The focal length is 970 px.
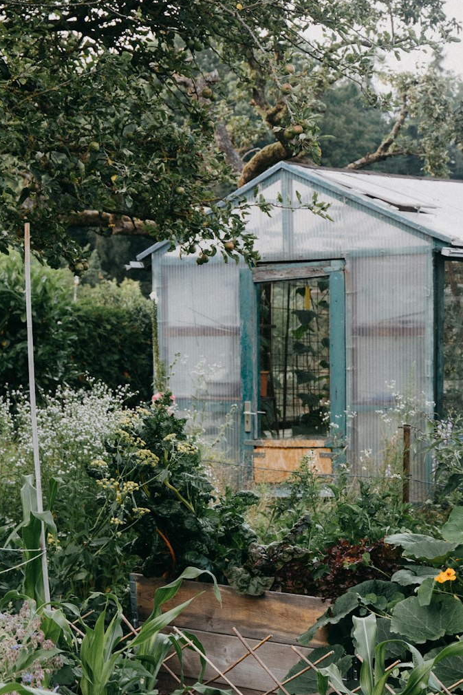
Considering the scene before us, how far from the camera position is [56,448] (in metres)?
5.40

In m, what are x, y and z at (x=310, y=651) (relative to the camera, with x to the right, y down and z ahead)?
(0.28, 1.08, 3.38)

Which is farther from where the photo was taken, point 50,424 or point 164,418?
point 50,424

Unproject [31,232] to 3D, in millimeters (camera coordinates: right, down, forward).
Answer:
(-974, -557, 4831)

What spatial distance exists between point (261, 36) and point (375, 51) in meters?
1.16

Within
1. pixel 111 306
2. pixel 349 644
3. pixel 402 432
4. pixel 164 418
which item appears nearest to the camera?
pixel 349 644

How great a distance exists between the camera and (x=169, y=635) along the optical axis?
9.26ft

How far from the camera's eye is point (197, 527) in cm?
396

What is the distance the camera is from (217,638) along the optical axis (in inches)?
147

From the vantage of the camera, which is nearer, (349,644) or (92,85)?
(349,644)

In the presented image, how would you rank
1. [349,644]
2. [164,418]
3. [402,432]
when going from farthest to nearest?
[402,432]
[164,418]
[349,644]

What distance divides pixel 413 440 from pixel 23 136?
4.96m

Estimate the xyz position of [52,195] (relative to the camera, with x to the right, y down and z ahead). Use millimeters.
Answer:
(-847, -716, 4696)

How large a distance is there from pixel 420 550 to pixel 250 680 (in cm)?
89

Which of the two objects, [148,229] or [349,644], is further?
[148,229]

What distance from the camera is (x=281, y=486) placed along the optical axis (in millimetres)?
8624

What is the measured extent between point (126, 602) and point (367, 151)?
25.9 m

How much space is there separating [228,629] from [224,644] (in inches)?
2.2

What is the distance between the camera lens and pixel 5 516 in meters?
4.78

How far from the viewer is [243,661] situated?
11.9 feet

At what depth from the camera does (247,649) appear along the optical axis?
3541mm

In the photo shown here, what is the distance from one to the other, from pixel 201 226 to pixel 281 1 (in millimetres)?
1188

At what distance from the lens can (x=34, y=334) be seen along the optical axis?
9.69 metres
